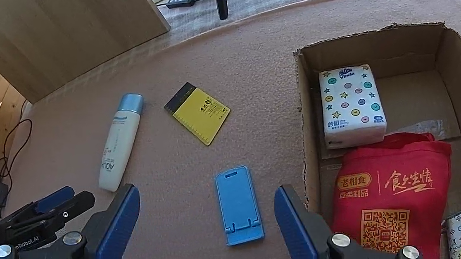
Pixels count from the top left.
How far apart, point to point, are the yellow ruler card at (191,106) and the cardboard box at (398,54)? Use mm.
Approximately 250 millimetres.
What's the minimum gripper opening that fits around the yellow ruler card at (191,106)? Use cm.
Approximately 5 centimetres.
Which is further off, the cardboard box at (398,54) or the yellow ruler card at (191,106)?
The yellow ruler card.
